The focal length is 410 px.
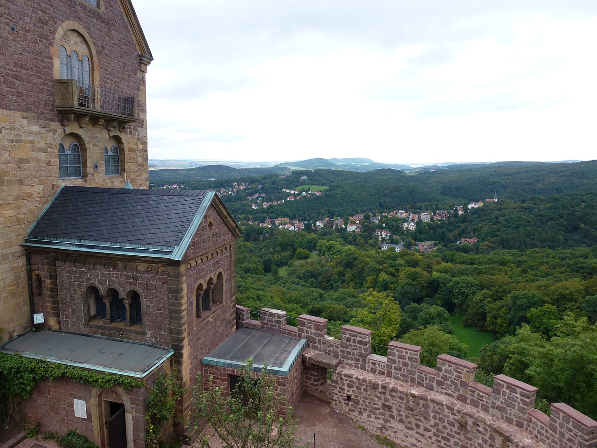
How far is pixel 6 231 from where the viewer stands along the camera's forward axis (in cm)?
1074

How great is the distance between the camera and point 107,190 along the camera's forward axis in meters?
11.7

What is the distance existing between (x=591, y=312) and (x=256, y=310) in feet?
95.4

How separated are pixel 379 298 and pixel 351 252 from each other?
3329 cm

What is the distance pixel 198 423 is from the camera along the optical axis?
1070 cm

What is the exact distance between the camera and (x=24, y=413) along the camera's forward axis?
408 inches

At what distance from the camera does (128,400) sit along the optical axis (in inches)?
367

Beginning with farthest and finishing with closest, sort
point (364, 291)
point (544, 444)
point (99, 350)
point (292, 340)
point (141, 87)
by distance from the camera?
point (364, 291), point (141, 87), point (292, 340), point (99, 350), point (544, 444)

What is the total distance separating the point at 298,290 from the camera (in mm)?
51000

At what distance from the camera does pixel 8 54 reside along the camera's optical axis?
1055cm

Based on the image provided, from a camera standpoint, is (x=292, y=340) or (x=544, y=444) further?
(x=292, y=340)

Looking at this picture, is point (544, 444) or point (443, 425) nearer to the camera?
point (544, 444)

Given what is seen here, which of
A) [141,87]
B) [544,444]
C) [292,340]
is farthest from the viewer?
[141,87]

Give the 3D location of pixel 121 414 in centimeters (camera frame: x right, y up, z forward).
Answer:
(-417, -447, 962)

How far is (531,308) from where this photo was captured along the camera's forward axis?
37156 millimetres

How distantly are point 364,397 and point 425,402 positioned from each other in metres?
1.75

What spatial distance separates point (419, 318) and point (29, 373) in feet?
133

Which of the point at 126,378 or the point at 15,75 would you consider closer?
the point at 126,378

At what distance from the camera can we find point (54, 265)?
36.1 ft

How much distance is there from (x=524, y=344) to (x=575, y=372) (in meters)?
5.19

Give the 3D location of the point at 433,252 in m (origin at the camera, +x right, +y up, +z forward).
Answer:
(25.46, -5.39, 76.88)

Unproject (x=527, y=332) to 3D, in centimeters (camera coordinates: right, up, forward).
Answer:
(1362, -642, 2431)

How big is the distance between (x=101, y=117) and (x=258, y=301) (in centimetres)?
2256
